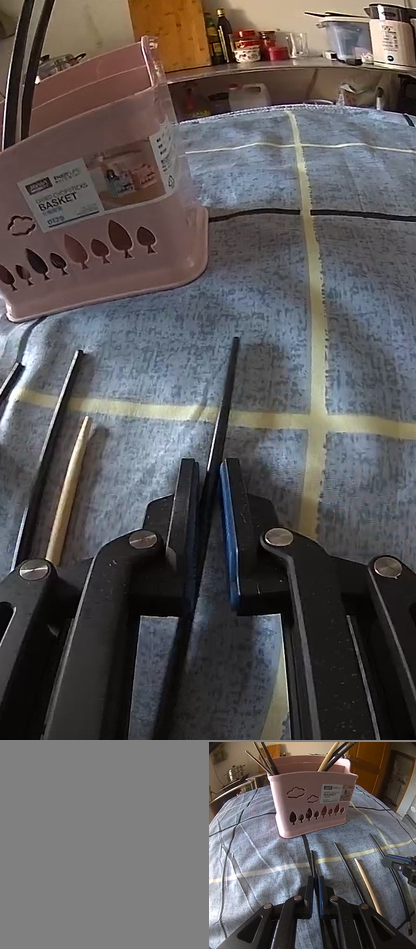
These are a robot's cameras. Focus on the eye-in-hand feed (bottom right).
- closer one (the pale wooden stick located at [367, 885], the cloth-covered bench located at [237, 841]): the pale wooden stick
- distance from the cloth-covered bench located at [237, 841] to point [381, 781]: 201.8 cm
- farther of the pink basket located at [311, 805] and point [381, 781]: point [381, 781]
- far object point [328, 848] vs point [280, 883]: point [328, 848]
